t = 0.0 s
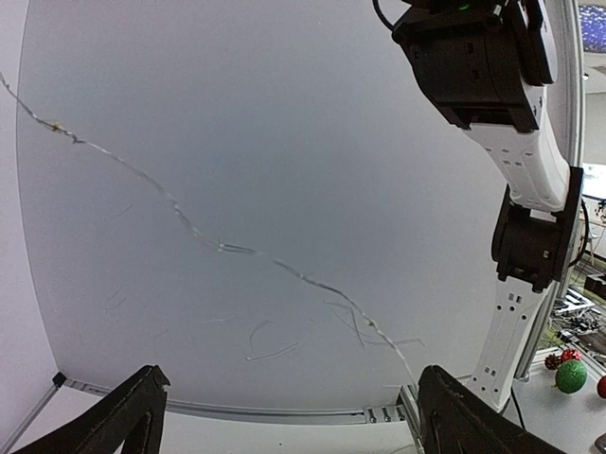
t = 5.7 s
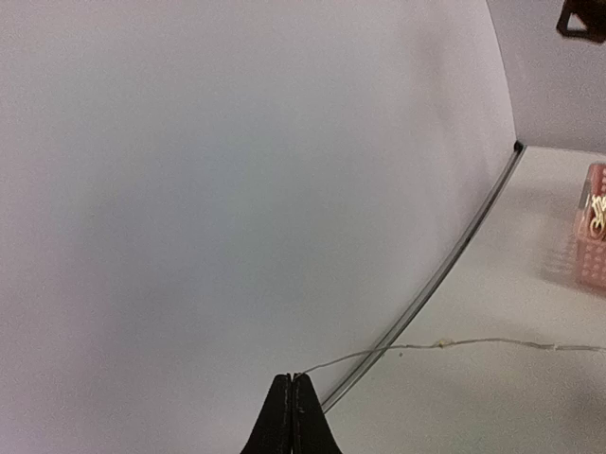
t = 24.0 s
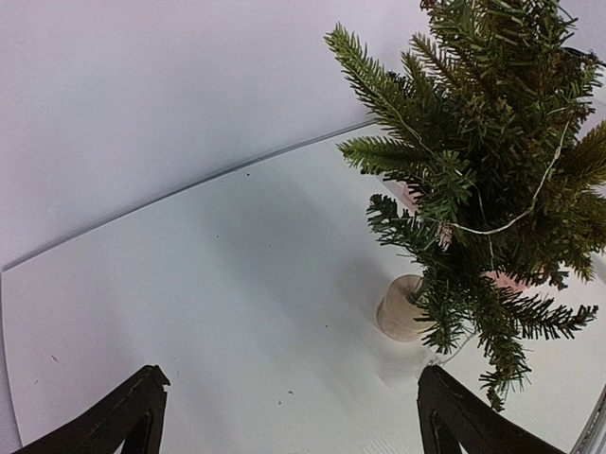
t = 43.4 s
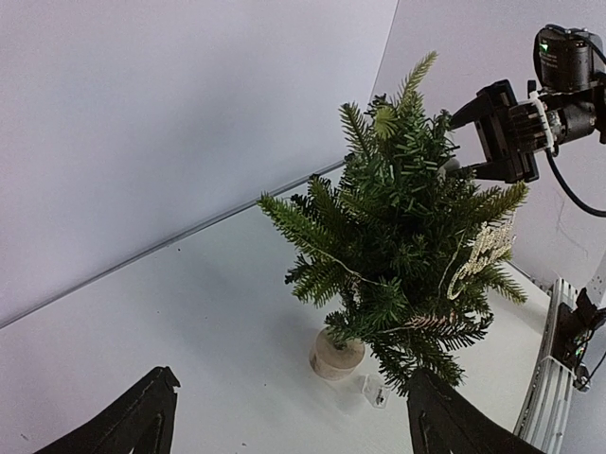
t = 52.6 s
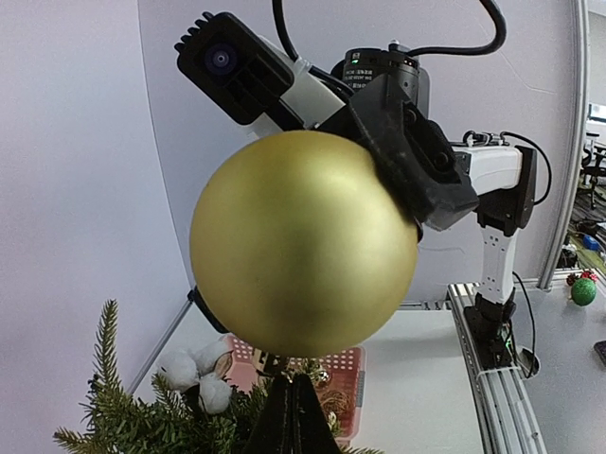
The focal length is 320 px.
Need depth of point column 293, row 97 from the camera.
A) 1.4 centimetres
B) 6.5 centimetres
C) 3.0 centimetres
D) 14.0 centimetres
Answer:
D) 14.0 centimetres
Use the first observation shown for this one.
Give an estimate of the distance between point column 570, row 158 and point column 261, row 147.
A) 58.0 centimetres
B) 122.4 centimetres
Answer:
A) 58.0 centimetres
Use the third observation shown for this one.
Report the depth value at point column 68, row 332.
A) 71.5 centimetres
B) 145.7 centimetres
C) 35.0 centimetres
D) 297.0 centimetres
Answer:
C) 35.0 centimetres
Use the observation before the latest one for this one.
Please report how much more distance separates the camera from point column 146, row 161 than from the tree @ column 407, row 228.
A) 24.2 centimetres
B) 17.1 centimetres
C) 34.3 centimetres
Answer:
A) 24.2 centimetres
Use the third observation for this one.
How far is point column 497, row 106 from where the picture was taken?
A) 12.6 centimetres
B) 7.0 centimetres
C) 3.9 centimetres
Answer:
A) 12.6 centimetres
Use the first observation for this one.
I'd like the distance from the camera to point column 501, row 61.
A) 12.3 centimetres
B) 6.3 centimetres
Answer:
A) 12.3 centimetres
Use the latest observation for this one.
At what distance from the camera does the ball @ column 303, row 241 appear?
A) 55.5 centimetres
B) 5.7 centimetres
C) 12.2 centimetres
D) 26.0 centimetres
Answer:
B) 5.7 centimetres
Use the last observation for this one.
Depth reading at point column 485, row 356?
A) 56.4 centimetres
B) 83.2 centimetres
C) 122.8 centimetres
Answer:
A) 56.4 centimetres
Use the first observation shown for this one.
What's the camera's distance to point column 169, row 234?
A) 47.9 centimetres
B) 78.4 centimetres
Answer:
A) 47.9 centimetres
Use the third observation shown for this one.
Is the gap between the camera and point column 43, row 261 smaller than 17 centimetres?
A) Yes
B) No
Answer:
B) No
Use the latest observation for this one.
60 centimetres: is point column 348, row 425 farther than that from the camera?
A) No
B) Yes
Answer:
A) No
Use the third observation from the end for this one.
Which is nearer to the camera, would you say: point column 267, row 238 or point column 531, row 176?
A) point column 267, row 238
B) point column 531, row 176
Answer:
B) point column 531, row 176
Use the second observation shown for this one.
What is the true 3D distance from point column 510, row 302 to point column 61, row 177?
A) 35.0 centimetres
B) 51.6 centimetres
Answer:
B) 51.6 centimetres
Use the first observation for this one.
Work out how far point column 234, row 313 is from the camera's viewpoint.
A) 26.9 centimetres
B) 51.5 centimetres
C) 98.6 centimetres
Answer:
B) 51.5 centimetres
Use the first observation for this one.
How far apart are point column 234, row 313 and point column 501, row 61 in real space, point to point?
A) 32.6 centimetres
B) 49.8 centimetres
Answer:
B) 49.8 centimetres
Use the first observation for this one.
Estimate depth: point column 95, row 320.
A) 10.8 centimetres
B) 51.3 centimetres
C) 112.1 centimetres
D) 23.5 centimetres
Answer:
B) 51.3 centimetres
